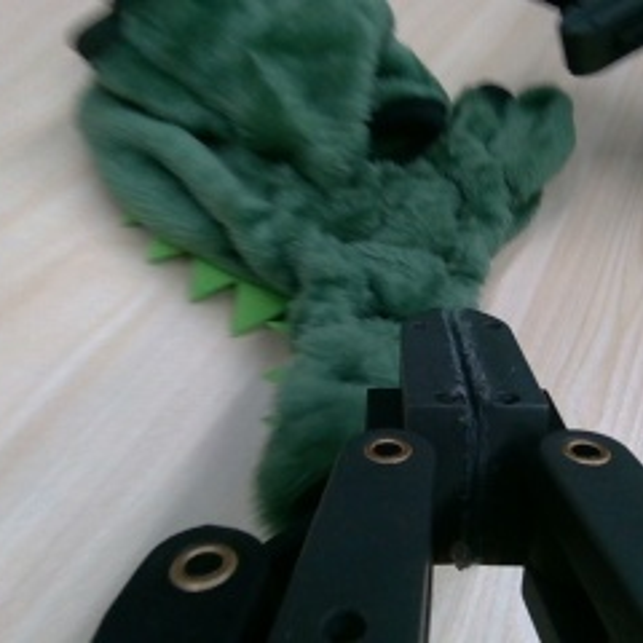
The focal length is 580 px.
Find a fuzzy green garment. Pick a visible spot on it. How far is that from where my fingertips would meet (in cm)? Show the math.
Where the fingertips would meet: pixel (448, 360), depth ≈ 11.4 cm
Fuzzy green garment: pixel (290, 154), depth ≈ 20.7 cm
Ahead = object depth − fingertip depth = 20.7 − 11.4 = 9.3 cm
Right of the fingertips ≈ -4.8 cm
Down from the fingertips ≈ -6.7 cm
Total distance = √(ahead² + right² + down²) = √(9.3² + (-4.8)² + (-6.7)²) = 12.4 cm
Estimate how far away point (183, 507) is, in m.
0.16
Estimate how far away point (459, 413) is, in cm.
7.9
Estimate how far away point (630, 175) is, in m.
0.30
